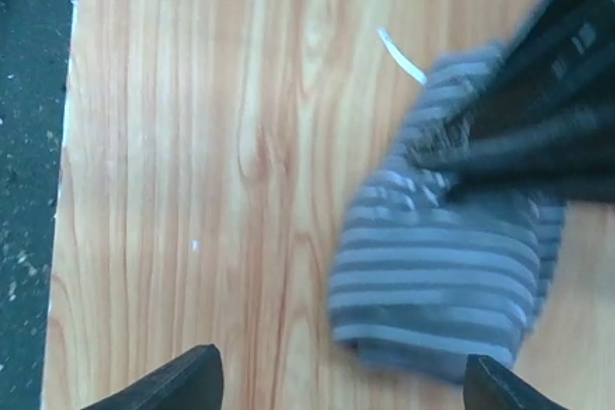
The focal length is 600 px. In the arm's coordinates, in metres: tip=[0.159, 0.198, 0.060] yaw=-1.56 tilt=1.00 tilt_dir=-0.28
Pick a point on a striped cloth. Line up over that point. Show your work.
Striped cloth: pixel (442, 264)
Where the gripper would land: (285, 357)
Offset right in the image ≈ 0.036 m
Offset up in the image ≈ 0.028 m
Image right, in the arm's axes = (cos(yaw), sin(yaw)) = (cos(-1.56), sin(-1.56)) = (0.011, -1.000)
Image up, in the arm's axes = (-sin(yaw), cos(yaw)) = (1.000, 0.011)
Move = offset right × image right + offset up × image up = 0.036 × (0.011, -1.000) + 0.028 × (1.000, 0.011) = (0.028, -0.036) m
Target = tip + move = (0.159, 0.198) + (0.028, -0.036) = (0.187, 0.162) m
Length of the move = √(0.028² + (-0.036)²) = 0.046 m
Lined up before moving (within 0.02 m)? 0.046 ≥ 0.02, so no
